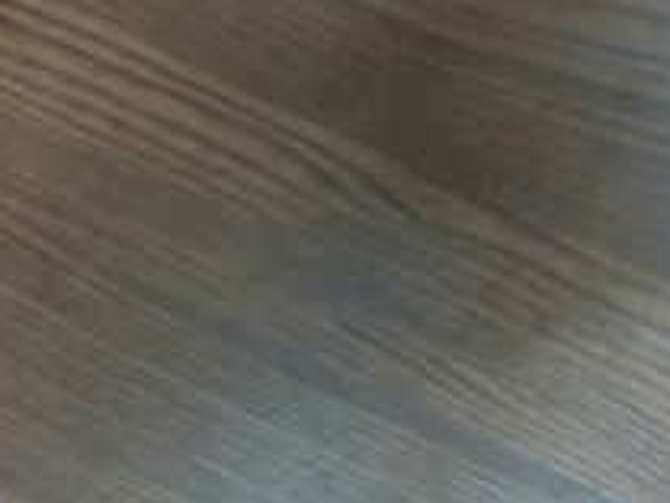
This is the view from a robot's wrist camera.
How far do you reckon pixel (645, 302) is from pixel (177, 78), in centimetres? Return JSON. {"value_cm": 16.2}
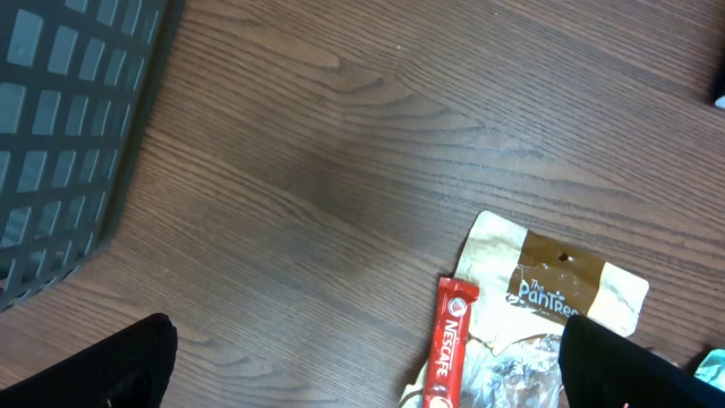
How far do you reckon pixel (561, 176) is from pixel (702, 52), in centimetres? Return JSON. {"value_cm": 14.2}
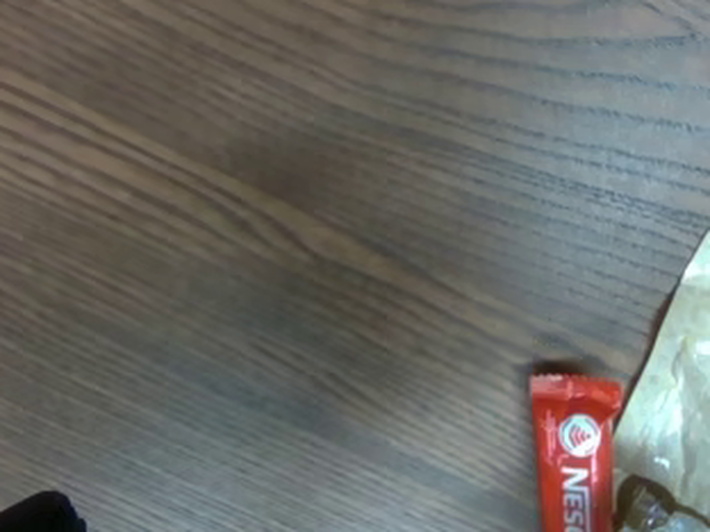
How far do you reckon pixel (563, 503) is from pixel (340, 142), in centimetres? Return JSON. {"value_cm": 16.0}
